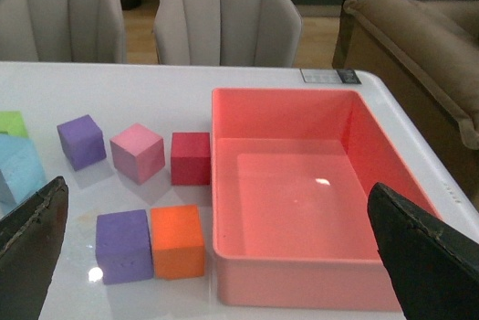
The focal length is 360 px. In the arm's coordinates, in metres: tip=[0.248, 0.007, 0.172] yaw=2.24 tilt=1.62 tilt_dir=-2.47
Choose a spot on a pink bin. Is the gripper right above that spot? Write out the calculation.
Pink bin: at (307, 289)
Where the gripper would land: below the picture
Offset right in the picture ≈ 0.111 m
Offset up in the picture ≈ 0.175 m
Picture right, in the arm's axes = (cos(yaw), sin(yaw)) = (cos(2.24), sin(2.24)) = (-0.620, 0.784)
Picture up, in the arm's axes = (-sin(yaw), cos(yaw)) = (-0.784, -0.620)
Move = offset right × picture right + offset up × picture up = 0.111 × (-0.620, 0.784) + 0.175 × (-0.784, -0.620) = (-0.206, -0.021) m
Goal = tip + move = (0.248, 0.007) + (-0.206, -0.021) = (0.042, -0.014) m
Length of the move = √((-0.206)² + (-0.021)²) = 0.207 m
Lined up (within 0.02 m)? 0.207 ≥ 0.02, so no
